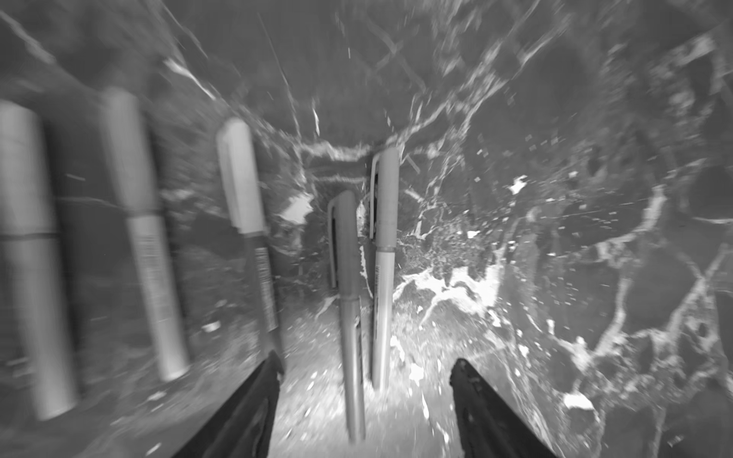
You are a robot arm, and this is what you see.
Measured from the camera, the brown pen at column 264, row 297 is 14 centimeters away.
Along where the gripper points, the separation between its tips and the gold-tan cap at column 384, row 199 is 9 centimeters.
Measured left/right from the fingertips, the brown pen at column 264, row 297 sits 5 centimeters to the left.
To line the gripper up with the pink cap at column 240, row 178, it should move 7 centimeters to the left and 5 centimeters up.
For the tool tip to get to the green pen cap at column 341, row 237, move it 1 centimeter to the left, 1 centimeter up and 7 centimeters forward.
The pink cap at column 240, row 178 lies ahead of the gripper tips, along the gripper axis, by 8 centimeters.
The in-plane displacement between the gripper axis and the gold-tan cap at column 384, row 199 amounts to 1 centimeter to the right and 3 centimeters up.
